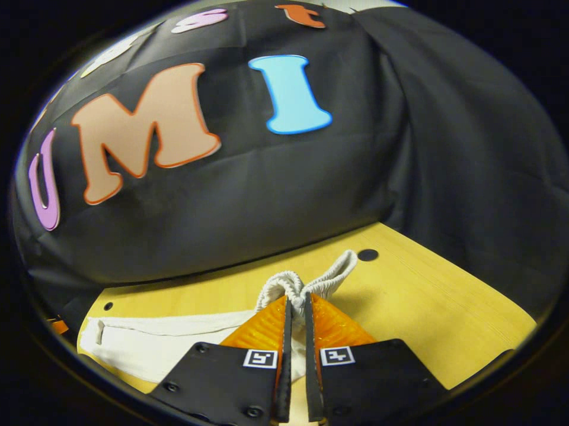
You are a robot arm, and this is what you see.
[request] How far into the scene is point (424, 209), counting from the camera (centimeters)? Round it.
[reply] 49
[request] Estimate the true distance between point (229, 184) and point (424, 209). Measure in centimeters. Round it.
[reply] 58
[request] Estimate how far from the lens point (403, 172) is. Measure in centimeters. Round it.
[reply] 49
[request] Work out how far point (400, 329) is from point (403, 172). Measure in centimeters. Round it.
[reply] 50
[request] Any idea how far point (383, 117) is from point (215, 304) (centimeters)? Round it.
[reply] 71
